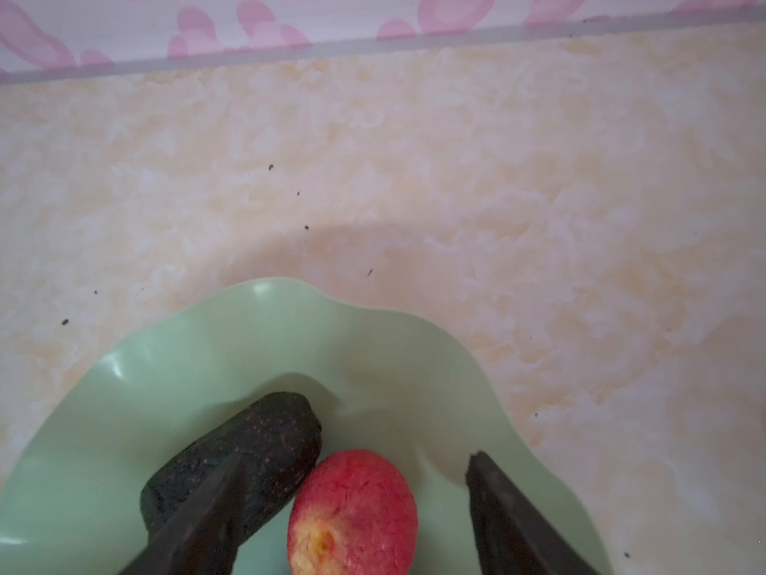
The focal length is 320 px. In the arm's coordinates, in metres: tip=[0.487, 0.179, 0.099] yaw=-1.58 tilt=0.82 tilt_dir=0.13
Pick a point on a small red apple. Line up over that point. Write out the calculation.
Small red apple: pixel (354, 508)
Spot straight below the gripper: (365, 451)
Gap right in the picture ≈ -0.004 m
Gap up in the picture ≈ -0.017 m
Picture right, in the arm's axes = (cos(yaw), sin(yaw)) = (cos(-1.58), sin(-1.58)) = (-0.009, -1.000)
Picture up, in the arm's axes = (-sin(yaw), cos(yaw)) = (1.000, -0.009)
Move = gap right × picture right + gap up × picture up = -0.004 × (-0.009, -1.000) + (-0.017) × (1.000, -0.009) = (-0.017, 0.004) m
New position = tip + move = (0.487, 0.179) + (-0.017, 0.004) = (0.470, 0.183) m
Distance to move = √((-0.017)² + 0.004²) = 0.017 m
Lined up to begin with (within 0.02 m)? 0.017 < 0.02, so yes
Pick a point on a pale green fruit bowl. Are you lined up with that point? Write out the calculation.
Pale green fruit bowl: pixel (188, 390)
Spot straight below the gripper: (365, 451)
Gap right in the picture ≈ -0.080 m
Gap up in the picture ≈ 0.024 m
Picture right, in the arm's axes = (cos(yaw), sin(yaw)) = (cos(-1.58), sin(-1.58)) = (-0.009, -1.000)
Picture up, in the arm's axes = (-sin(yaw), cos(yaw)) = (1.000, -0.009)
Move = gap right × picture right + gap up × picture up = -0.080 × (-0.009, -1.000) + 0.024 × (1.000, -0.009) = (0.025, 0.080) m
New position = tip + move = (0.487, 0.179) + (0.025, 0.080) = (0.512, 0.259) m
Distance to move = √(0.025² + 0.080²) = 0.084 m
Lined up (within 0.02 m)? 0.084 ≥ 0.02, so no
